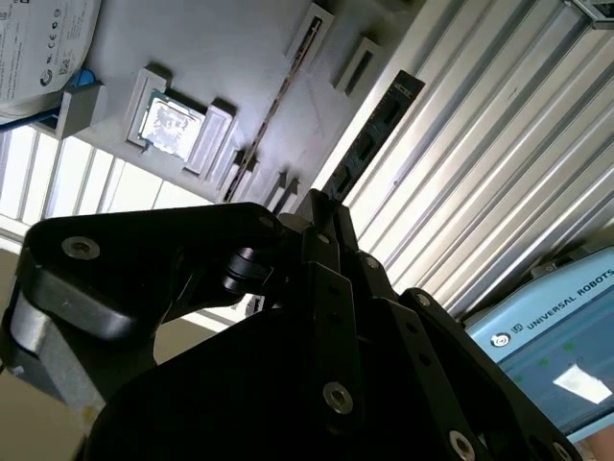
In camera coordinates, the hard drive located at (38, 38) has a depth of 19.0 centimeters.
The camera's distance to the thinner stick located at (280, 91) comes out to 25.7 centimeters.
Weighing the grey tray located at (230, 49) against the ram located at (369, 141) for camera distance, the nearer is the ram.
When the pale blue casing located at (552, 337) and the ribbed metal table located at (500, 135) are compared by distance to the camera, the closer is the ribbed metal table.
